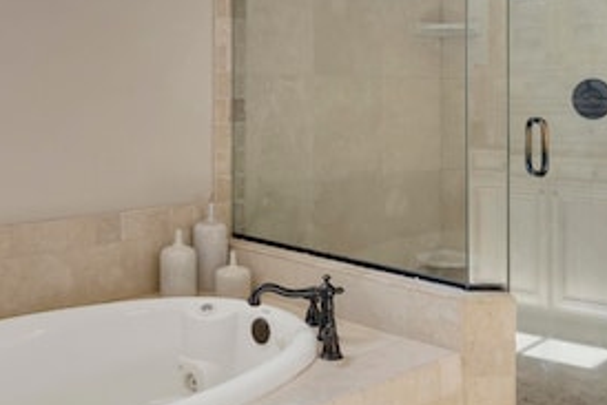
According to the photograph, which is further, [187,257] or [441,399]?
[187,257]

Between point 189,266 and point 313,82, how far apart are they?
0.83 metres

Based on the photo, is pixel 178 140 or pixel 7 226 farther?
pixel 178 140

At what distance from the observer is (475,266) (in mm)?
2298

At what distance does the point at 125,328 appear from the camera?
2354mm

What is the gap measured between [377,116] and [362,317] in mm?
856

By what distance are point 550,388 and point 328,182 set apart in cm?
99

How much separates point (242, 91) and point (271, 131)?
19 centimetres

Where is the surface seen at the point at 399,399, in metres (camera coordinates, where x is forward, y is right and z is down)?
(2.02, 0.23, 0.48)

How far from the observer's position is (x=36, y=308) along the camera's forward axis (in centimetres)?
241

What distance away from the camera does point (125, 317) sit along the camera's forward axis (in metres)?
2.36

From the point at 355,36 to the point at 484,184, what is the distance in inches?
31.0

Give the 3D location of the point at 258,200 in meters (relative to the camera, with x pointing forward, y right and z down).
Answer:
(2.92, -0.17, -0.01)

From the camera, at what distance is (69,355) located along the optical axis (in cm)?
225

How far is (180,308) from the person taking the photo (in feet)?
8.01

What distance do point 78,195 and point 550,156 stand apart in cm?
167

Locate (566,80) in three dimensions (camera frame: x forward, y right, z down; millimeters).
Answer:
(2834, 937, -444)

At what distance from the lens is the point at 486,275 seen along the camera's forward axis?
228 centimetres

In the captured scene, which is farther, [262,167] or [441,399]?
[262,167]

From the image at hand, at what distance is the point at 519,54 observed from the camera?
2.60 m

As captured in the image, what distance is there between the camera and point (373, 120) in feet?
9.68
